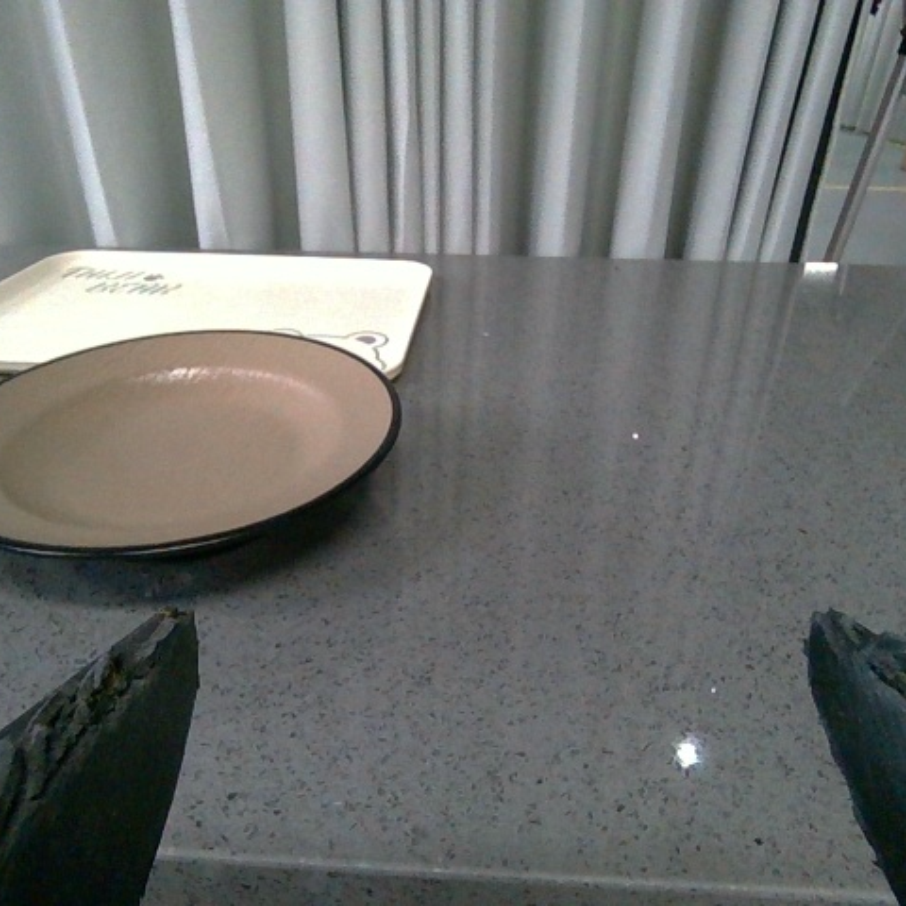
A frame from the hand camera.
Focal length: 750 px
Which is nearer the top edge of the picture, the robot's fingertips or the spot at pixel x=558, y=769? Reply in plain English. The robot's fingertips are nearer the top of the picture than the spot at pixel x=558, y=769.
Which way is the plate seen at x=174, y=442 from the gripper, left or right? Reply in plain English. Compared with the jaws, the plate seen at x=174, y=442 is off to the left.
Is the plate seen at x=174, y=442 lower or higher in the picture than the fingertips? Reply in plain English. The plate seen at x=174, y=442 is higher in the picture.
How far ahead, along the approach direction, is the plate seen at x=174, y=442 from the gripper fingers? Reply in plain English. The axial distance from the jaws to the plate seen at x=174, y=442 is 28.2 cm.
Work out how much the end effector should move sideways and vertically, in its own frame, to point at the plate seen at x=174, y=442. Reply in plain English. To center the plate seen at x=174, y=442 on the tool axis, the gripper moves 14.5 cm left and 12.5 cm down.
